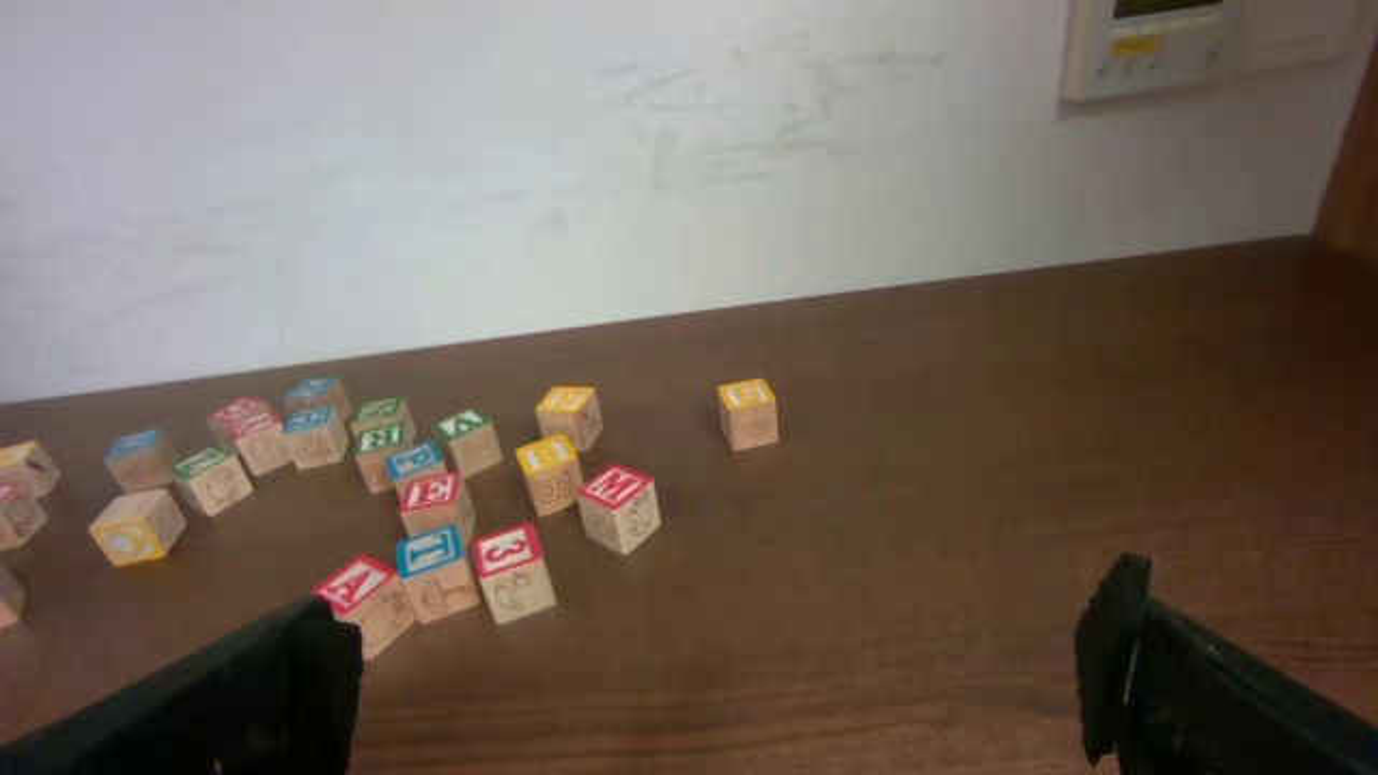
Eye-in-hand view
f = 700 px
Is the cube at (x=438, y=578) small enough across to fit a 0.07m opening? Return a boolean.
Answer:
True
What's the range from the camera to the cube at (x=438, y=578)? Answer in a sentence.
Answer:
The camera depth at the cube at (x=438, y=578) is 0.328m.
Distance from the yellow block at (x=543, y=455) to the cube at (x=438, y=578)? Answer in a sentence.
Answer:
The yellow block at (x=543, y=455) lies at a distance from the cube at (x=438, y=578) of about 0.095m.
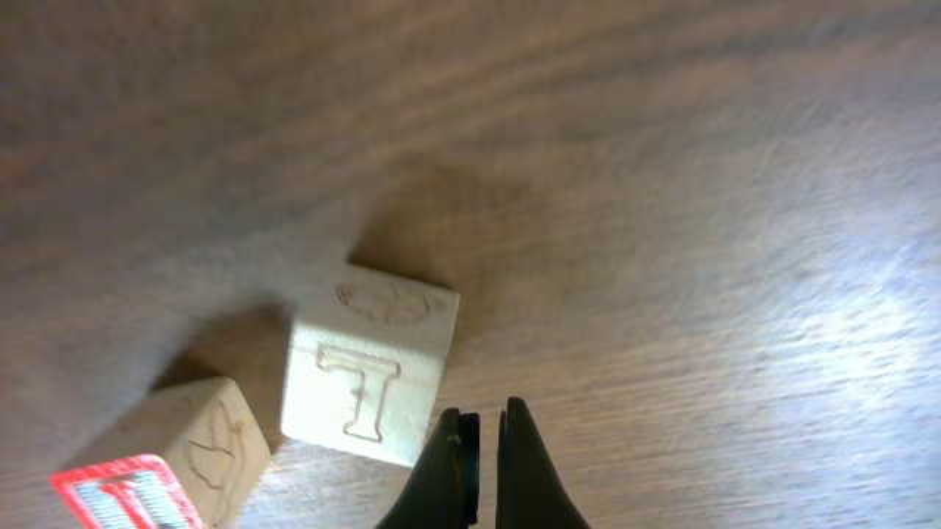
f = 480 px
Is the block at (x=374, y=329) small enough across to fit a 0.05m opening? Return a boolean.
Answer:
True
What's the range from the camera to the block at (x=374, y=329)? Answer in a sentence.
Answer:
The camera depth at the block at (x=374, y=329) is 0.101m.
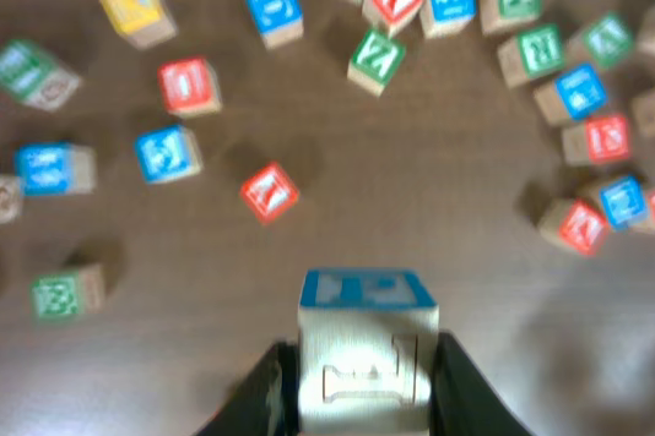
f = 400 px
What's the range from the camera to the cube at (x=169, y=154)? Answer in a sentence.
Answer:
The camera depth at the cube at (x=169, y=154) is 0.274m.
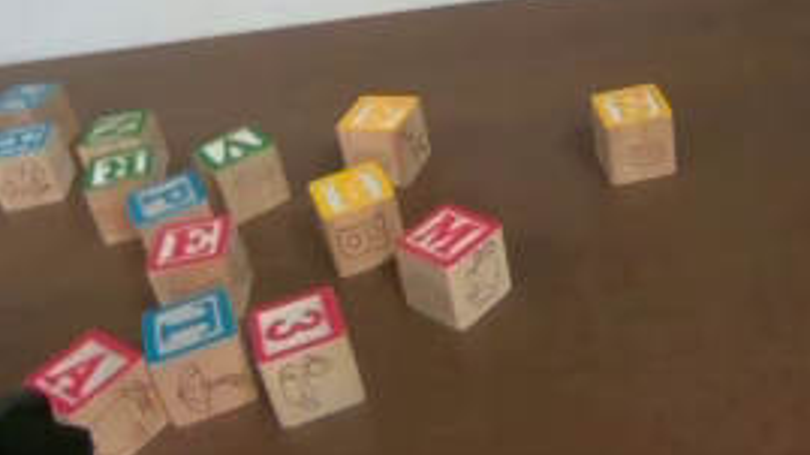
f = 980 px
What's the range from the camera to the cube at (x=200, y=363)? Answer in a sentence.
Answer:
The camera depth at the cube at (x=200, y=363) is 0.328m.
